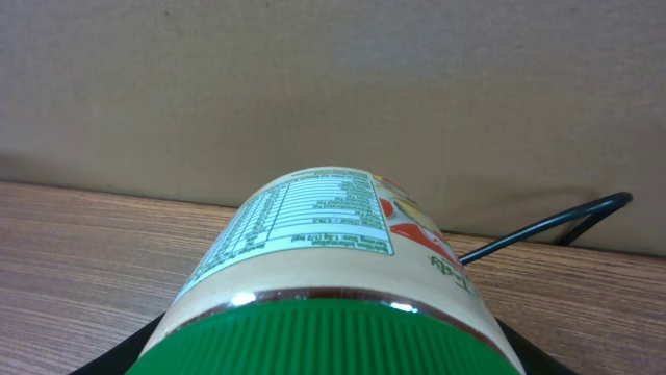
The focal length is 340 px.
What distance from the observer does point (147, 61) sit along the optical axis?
18.5 cm

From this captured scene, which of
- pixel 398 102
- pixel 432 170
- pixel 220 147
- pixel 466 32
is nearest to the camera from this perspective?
pixel 466 32

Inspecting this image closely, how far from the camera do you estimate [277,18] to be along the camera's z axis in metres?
0.14

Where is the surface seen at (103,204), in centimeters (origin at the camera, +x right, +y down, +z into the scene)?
(-22.5, 1.8, 33.4)

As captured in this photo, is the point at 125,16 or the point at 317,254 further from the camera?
the point at 125,16

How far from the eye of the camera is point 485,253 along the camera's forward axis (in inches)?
6.82

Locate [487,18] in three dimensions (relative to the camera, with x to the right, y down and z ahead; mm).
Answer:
(57, -61, 121)

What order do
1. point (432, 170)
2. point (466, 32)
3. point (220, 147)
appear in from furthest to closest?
point (220, 147) → point (432, 170) → point (466, 32)

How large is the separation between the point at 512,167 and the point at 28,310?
365 millimetres

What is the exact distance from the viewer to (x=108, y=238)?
303 millimetres

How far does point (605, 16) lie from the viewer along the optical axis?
110mm

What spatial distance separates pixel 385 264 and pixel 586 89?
0.12 metres

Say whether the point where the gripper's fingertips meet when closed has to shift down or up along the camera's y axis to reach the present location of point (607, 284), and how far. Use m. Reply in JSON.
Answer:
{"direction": "down", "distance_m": 0.022}

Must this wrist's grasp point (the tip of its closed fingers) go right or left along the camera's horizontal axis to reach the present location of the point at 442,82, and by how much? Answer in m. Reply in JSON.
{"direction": "right", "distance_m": 0.049}

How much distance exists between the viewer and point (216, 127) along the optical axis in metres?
0.21

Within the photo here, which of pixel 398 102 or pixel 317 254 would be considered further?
pixel 398 102

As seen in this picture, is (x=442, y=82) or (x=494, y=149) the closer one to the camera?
(x=442, y=82)

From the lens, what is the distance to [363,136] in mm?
184

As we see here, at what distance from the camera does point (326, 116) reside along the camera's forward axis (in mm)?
180

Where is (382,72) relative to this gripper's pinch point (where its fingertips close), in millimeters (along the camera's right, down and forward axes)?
(24, -86, 55)

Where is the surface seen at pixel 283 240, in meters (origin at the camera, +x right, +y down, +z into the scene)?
(-0.010, 0.012, 0.075)

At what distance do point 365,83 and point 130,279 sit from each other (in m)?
0.24

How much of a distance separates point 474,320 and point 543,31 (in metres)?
0.11

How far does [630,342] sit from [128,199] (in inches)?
15.53

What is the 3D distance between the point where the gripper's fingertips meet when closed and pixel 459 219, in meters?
0.15

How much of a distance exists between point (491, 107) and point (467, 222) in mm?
93

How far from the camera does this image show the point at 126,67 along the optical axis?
0.634 feet
